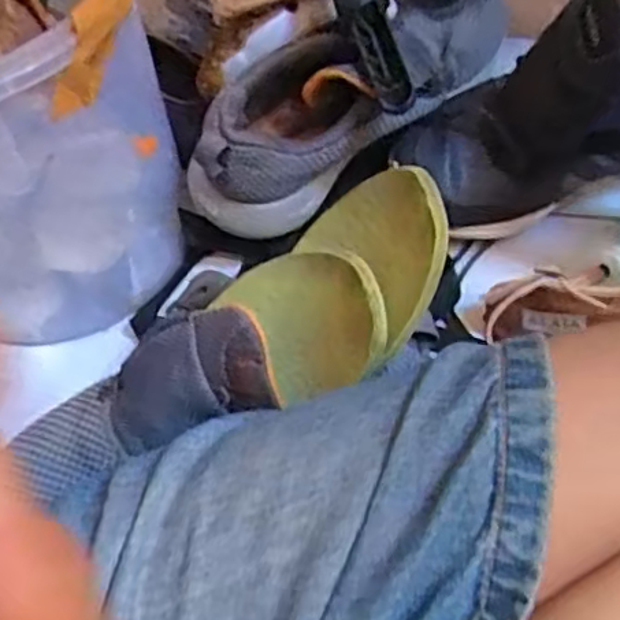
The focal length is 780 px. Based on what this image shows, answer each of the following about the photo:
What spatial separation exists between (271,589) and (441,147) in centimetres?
35.1

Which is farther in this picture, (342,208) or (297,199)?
(297,199)

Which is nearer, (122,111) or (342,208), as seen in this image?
(342,208)

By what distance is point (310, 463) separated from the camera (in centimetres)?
30.9

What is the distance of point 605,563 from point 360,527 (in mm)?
92

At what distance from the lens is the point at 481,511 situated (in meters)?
0.282

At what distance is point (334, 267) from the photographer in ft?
1.363

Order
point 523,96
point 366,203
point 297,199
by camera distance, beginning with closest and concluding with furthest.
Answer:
1. point 366,203
2. point 523,96
3. point 297,199

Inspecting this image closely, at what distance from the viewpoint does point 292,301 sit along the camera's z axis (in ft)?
1.463

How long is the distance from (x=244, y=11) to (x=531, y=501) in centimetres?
42.5

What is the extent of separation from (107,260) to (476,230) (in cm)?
27.8

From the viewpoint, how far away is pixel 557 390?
29.6cm

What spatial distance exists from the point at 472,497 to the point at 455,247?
0.337 meters

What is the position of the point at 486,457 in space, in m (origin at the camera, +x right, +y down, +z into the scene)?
(0.066, 0.056, 0.286)

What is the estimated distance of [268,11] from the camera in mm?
570

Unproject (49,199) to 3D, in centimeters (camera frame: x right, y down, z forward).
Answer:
(-18.1, -7.7, 56.9)

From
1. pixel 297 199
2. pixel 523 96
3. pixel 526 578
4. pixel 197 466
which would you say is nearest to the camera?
pixel 526 578

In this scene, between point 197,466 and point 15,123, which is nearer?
point 197,466

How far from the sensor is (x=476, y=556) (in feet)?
0.908

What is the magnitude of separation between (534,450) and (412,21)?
42.0 cm

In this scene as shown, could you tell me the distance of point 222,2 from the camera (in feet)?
1.871

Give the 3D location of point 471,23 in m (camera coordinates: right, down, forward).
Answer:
(0.127, -0.222, 0.605)

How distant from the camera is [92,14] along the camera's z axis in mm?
445
